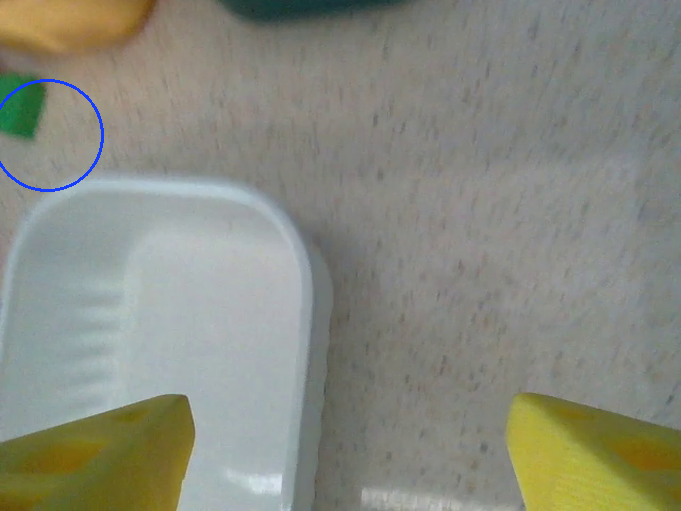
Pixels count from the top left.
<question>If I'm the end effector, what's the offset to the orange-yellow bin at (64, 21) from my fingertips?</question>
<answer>left: 17.1 cm, up: 9.1 cm, forward: 21.9 cm</answer>
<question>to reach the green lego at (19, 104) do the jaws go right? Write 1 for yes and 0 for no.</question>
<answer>0</answer>
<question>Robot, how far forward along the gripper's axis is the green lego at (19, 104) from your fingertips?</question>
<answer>approx. 23.1 cm</answer>
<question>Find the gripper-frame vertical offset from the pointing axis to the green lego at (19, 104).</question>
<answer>up: 4.2 cm</answer>
